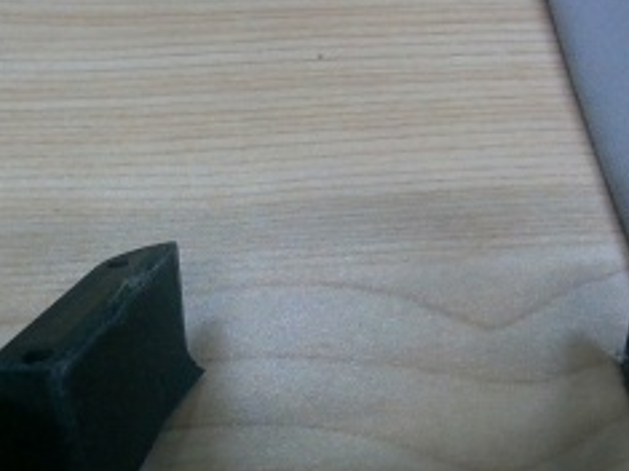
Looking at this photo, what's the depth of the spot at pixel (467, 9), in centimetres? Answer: 14 centimetres
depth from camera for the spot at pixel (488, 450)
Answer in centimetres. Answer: 9 centimetres
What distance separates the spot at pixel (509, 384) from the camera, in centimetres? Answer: 10 centimetres
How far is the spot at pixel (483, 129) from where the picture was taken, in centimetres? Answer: 12 centimetres
